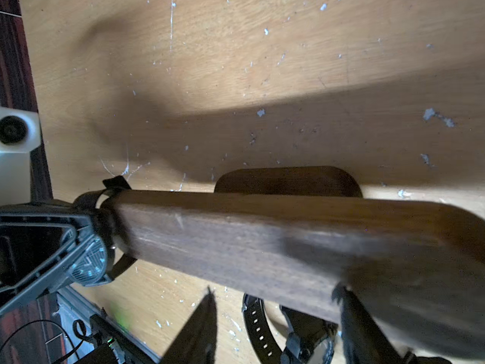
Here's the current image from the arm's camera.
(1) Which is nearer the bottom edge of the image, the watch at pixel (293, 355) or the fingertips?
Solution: the watch at pixel (293, 355)
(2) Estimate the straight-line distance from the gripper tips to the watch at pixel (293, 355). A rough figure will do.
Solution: 0.10 m
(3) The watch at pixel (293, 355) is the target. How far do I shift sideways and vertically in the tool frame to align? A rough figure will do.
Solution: 0.01 m to the right, 0.09 m down
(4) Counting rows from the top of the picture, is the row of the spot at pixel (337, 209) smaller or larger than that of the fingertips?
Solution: smaller
